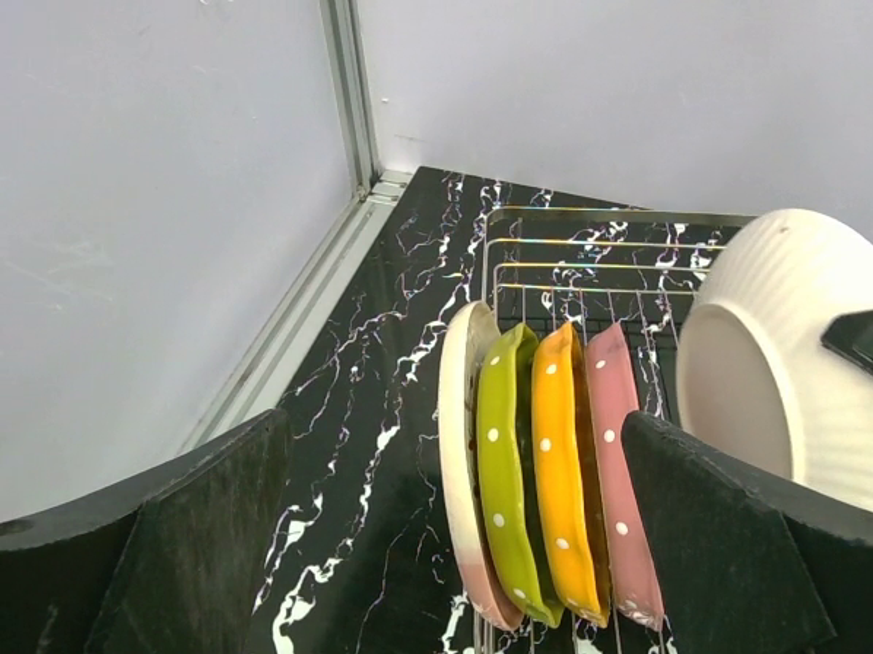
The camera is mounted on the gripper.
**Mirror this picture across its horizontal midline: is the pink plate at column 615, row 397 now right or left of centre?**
right

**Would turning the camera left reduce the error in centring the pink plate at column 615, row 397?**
no

